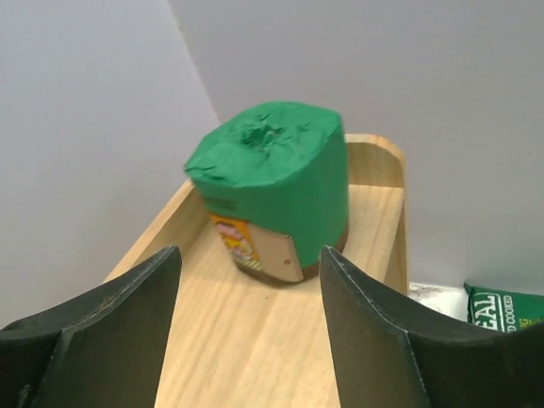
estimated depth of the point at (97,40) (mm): 401
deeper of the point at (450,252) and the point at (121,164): point at (450,252)
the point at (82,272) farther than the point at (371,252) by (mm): 71
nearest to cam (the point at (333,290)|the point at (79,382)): point at (79,382)
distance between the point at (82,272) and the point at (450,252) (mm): 605
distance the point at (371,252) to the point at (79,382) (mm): 275
